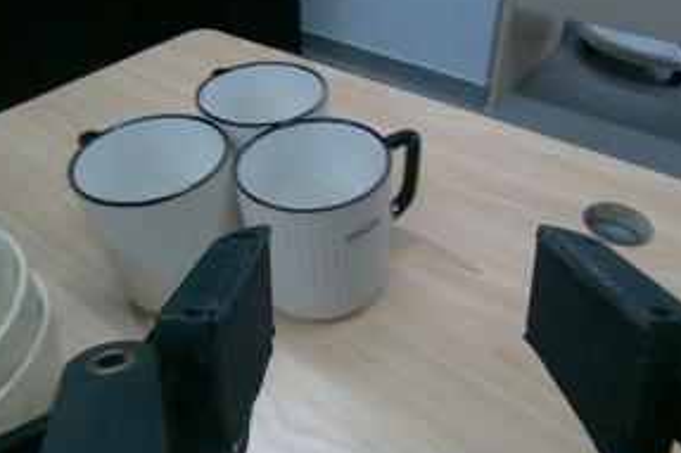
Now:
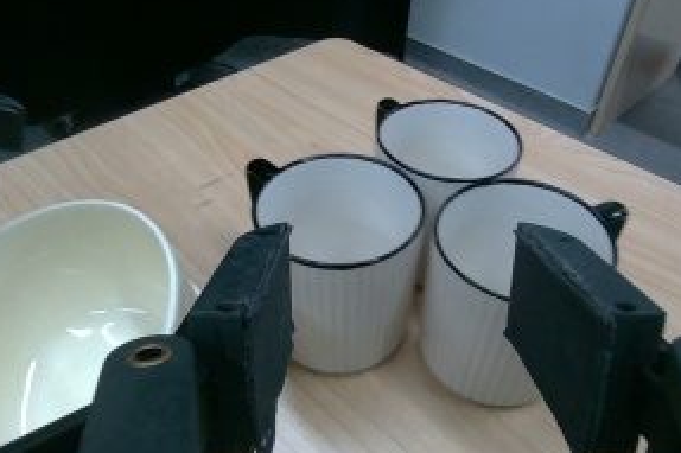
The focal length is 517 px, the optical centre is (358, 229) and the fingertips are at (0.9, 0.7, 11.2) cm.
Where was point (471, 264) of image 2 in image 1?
[268, 190]
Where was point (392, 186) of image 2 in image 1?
[204, 136]
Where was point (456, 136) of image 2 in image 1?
[271, 90]
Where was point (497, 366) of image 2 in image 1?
[321, 281]
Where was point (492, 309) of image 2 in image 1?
[292, 225]
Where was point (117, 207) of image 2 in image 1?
out of view
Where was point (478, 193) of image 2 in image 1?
[280, 133]
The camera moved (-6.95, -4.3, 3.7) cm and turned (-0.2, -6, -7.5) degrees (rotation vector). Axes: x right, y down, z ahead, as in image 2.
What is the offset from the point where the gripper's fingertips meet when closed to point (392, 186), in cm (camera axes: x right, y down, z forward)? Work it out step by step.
Same point in image 1: (204, 136)
Lens distortion: small
Without the rotation = (204, 136) rotated by (0.2, 6, 7.5) degrees = (274, 121)
Parallax in x = 274 - 392 = -118 px
Pixels from centre = 274 - 358 = -84 px
Depth = (focal length * move right - pixels from centre * move ahead) / parallax = (517 * (-6.95) - (-84) * 3.7) / (-118) = (-3593.15 - (-310.8)) / (-118) = -3282.35 / (-118) = 27.8 cm
Right of the camera = (x - centre x) * depth / focal length = (392 - 358) * 27.8 / 517 = 1.8 cm
Down from the camera = (y - centre y) * depth / focal length = (186 - 229) * 27.8 / 517 = -2.3 cm
From the fingertips = (right, down, depth) - fingertips = (1.8, -2.3, 27.8) - (0.9, 0.7, 11.2) = (0.9, -3.0, 16.6) cm
Would the fingertips close on that exact spot? no
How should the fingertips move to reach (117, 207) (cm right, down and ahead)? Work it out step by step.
Same point in image 1: out of view, so can't triangulate
Depth ≈ 20.2 cm
Right of the camera = (x - centre x) * depth / focal length = (117 - 358) * 20.2 / 517 = -9.4 cm
Down from the camera = (y - centre y) * depth / focal length = (207 - 229) * 20.2 / 517 = -0.9 cm
From the fingertips = (right, down, depth) - fingertips = (-9.4, -0.9, 20.2) - (0.9, 0.7, 11.2) = (-10.3, -1.6, 9.0) cm
Would the fingertips close on that exact spot? no
